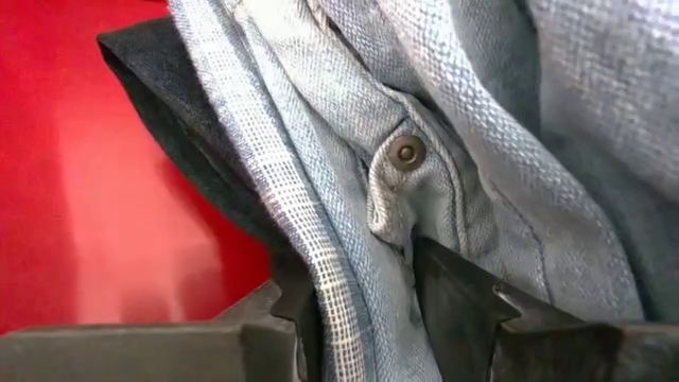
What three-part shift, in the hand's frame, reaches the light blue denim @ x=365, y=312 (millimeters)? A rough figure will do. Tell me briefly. 4mm to the left, 0mm down and 28mm back from the fingertips.
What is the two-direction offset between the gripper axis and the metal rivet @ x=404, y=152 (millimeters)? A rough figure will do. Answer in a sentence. The move is 7mm to the right and 34mm up.
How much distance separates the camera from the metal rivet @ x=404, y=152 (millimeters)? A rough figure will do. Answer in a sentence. It's 92mm away.
